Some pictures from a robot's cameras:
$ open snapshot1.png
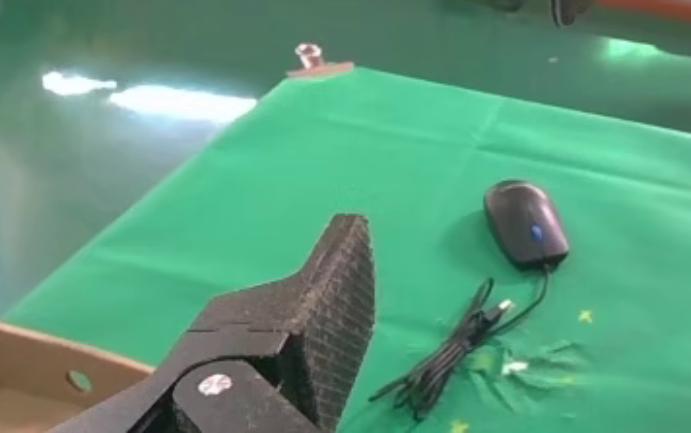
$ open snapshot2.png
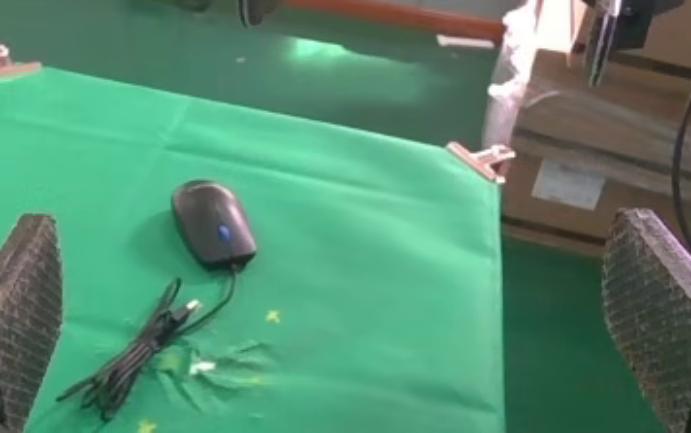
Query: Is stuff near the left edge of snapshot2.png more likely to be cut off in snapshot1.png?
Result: No.
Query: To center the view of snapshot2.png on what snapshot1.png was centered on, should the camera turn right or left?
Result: Left.
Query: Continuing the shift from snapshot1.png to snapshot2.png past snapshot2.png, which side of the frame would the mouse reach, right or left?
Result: Left.
